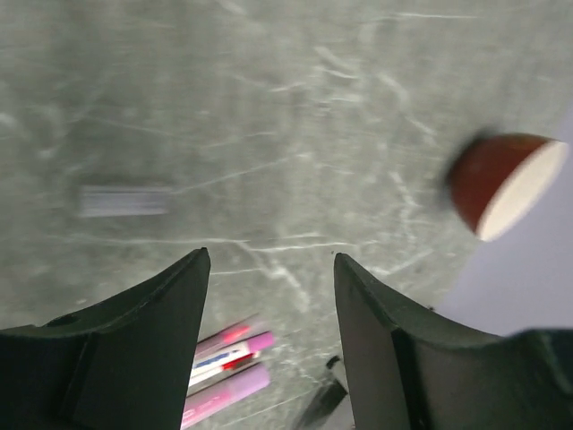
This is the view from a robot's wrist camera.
Need depth of the pens located at x=235, y=356 from the camera. Use inches. A rough figure will do. Answer in JSON. -> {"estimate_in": 13}
Depth to the point at x=97, y=317, please. Use inches. A rough figure will do. Answer in JSON. -> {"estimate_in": 3}
The point at x=97, y=317 to the pens located at x=235, y=356, how far, in inches? A rough figure will do. Answer in JSON. -> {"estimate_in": 10}
Which of the point at x=157, y=399 and the point at x=540, y=98 is the camera farther from? Answer in JSON. -> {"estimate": "point at x=540, y=98"}
In this picture, how far from the camera is the point at x=205, y=129, in inches? A rough figure will do. Answer in JSON. -> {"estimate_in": 7}
Which one is more in the foreground, the point at x=499, y=258 or the point at x=251, y=102? Answer in JSON. -> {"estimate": "point at x=251, y=102"}
